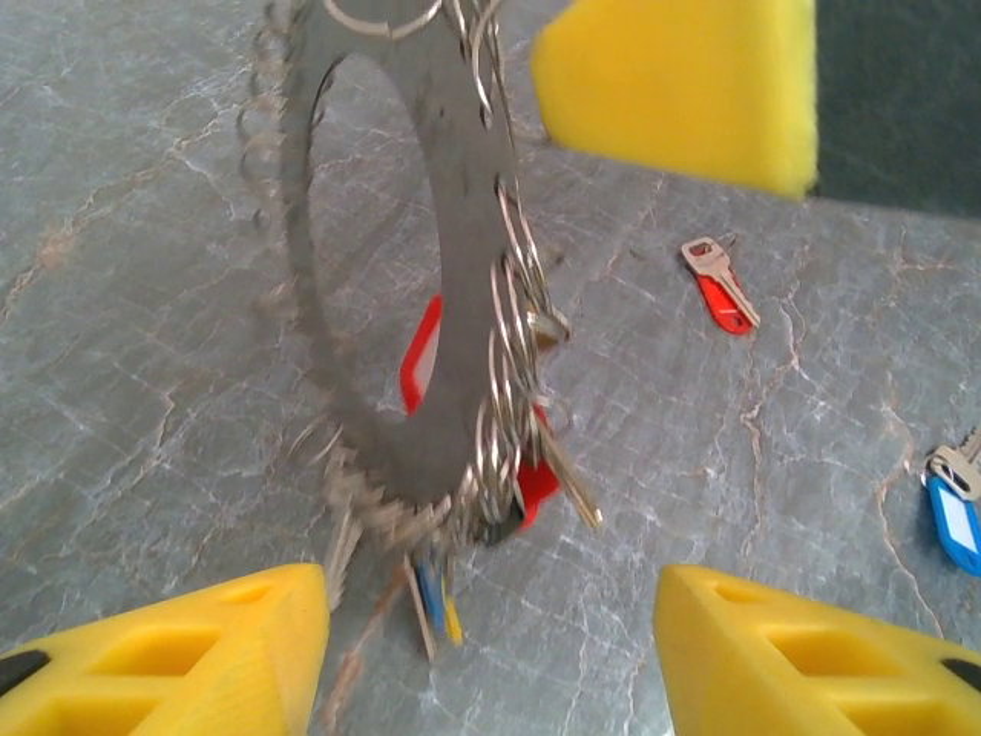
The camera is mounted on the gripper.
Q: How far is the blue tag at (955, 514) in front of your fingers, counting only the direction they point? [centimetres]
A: ~13.7 cm.
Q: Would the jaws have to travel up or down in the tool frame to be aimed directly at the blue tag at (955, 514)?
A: Down.
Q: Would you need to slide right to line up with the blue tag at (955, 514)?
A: Yes.
